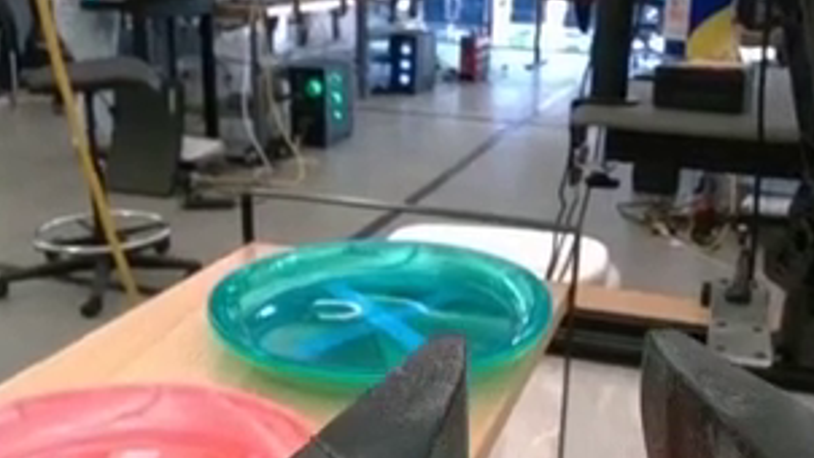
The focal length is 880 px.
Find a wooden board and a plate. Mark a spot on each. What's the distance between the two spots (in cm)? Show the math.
Wooden board: pixel (157, 346), depth ≈ 39.1 cm
Plate: pixel (330, 308), depth ≈ 42.3 cm
Difference in the image plane ≈ 7.4 cm
Depth difference = 42.3 - 39.1 = 3.2 cm
Straight-line distance = √(difference in the image plane² + depth difference²) = √(7.4² + 3.2²) = 8.1 cm
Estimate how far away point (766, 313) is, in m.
0.772
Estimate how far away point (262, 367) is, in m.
0.353
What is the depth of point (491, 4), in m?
5.504
